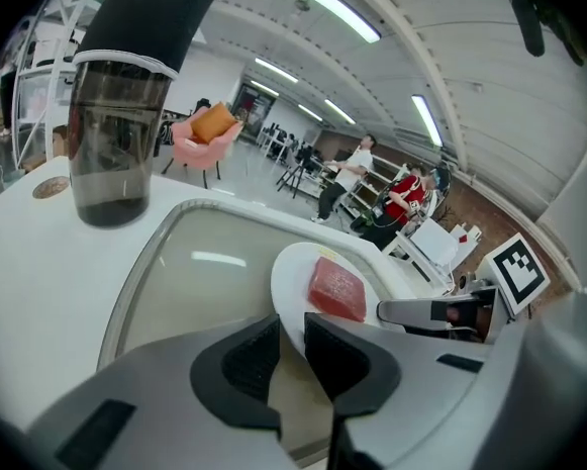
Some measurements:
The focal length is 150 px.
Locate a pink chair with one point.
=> (192, 150)
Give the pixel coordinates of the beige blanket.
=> I can't see the beige blanket here.
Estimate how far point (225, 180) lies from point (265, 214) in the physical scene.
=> 2.19 metres
